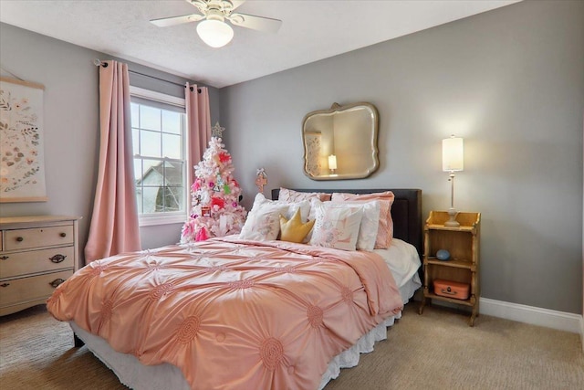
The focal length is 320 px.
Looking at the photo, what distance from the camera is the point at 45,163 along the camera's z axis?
3.21 metres

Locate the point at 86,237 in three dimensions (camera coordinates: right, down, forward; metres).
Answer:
(-2.22, 0.45, 3.47)

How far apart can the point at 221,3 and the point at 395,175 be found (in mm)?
2208

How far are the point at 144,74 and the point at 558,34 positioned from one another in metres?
4.17

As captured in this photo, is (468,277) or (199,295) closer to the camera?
(199,295)

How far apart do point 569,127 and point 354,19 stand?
194 cm

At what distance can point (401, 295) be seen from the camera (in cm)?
273

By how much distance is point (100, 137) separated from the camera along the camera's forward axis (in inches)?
139

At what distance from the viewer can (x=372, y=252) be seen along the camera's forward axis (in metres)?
2.54

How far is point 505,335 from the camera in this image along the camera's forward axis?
7.89 feet

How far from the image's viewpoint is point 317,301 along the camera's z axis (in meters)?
1.69

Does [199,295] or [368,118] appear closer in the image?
[199,295]

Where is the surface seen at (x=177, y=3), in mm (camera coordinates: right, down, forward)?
(-935, -1565, 2627)

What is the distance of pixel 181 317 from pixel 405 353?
5.07 feet

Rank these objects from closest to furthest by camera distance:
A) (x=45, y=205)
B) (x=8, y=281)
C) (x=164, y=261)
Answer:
(x=164, y=261) < (x=8, y=281) < (x=45, y=205)

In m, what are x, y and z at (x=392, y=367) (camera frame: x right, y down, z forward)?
(0.62, 1.06, 1.98)

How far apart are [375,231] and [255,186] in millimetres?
2297

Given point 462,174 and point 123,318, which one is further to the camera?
point 462,174

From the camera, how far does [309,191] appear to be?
3.85m

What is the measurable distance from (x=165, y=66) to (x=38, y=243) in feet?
8.07

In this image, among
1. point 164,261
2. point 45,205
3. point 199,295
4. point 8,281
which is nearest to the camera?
point 199,295

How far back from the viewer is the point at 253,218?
3.14m

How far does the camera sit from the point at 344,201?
3.21 m
